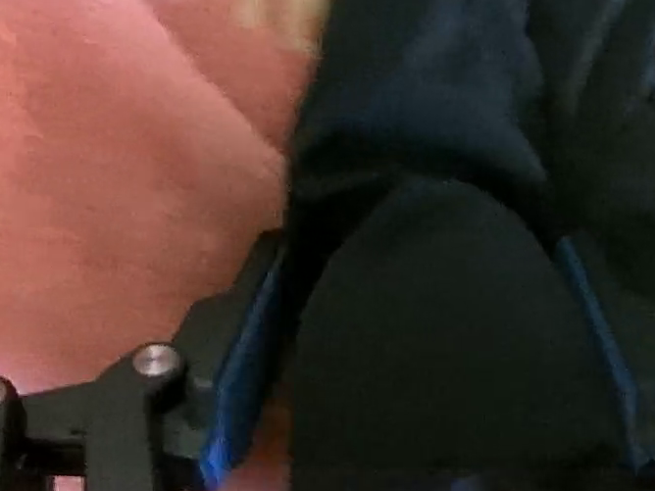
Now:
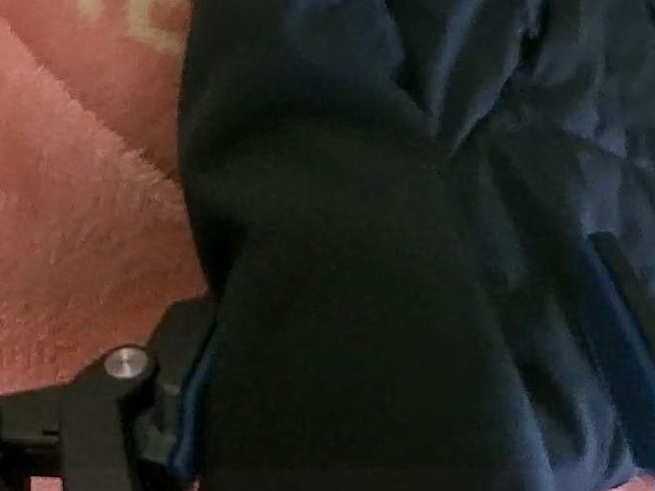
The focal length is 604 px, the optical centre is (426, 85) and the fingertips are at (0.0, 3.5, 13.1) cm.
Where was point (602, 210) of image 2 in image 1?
out of view
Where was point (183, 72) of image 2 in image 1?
[315, 80]
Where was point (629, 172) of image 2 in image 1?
out of view
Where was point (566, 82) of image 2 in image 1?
out of view
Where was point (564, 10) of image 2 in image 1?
out of view
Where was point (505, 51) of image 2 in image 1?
[644, 59]
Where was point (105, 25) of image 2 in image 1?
[263, 35]
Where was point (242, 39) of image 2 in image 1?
[374, 51]
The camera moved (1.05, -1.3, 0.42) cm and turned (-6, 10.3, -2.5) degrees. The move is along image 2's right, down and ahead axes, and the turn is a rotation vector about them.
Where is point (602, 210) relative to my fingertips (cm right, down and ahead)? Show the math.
In image 1: out of view, so can't triangulate
Depth by eye ≈ 17.0 cm
Right of the camera ≈ 5.2 cm
Down from the camera ≈ 3.7 cm
Offset = (right, down, depth) - fingertips = (5.2, 3.7, 17.0) - (0.0, 3.5, 13.1) = (5.2, 0.2, 3.9) cm
Between the fingers? no
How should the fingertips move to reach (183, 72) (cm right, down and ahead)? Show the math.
In image 1: (315, 80)
Lens distortion: large, but it has little effect on this depth
With the camera's turn undone = (315, 80) rotated by (6, -10.3, 2.5) degrees = (198, 7)
Parallax in y = 7 - 72 = -65 px
Pixels from centre = 7 - 85 = -78 px
Depth = (focal length · move down - pixels from centre · move ahead) / parallax = (604 · (-1.3) - (-78) · 0.42) / (-65) = (-785.2 - (-32.76)) / (-65) = -752.44 / (-65) = 11.6 cm
Right of the camera ≈ -4.9 cm
Down from the camera ≈ -0.3 cm
Offset = (right, down, depth) - fingertips = (-4.9, -0.3, 11.6) - (0.0, 3.5, 13.1) = (-4.9, -3.8, -1.5) cm
Between the fingers? no
